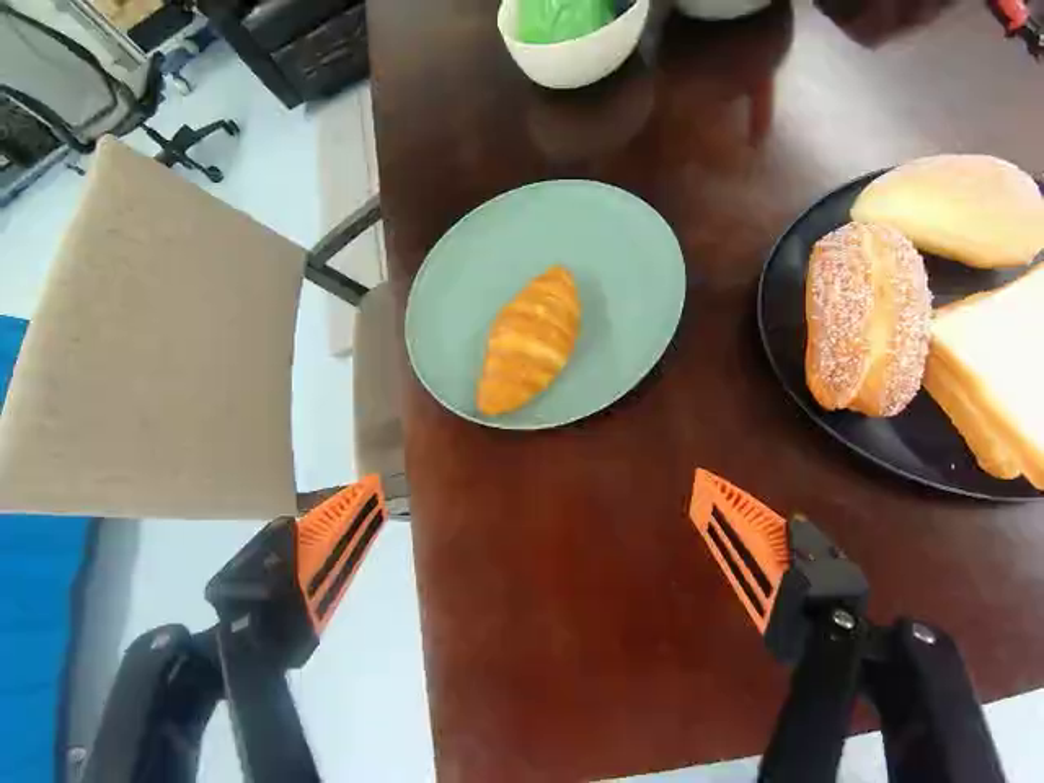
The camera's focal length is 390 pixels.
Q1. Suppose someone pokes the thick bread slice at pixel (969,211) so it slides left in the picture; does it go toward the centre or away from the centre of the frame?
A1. toward the centre

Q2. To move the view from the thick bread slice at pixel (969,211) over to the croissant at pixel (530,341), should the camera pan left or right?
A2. left

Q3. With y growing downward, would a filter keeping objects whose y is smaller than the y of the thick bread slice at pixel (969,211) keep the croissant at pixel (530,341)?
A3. no

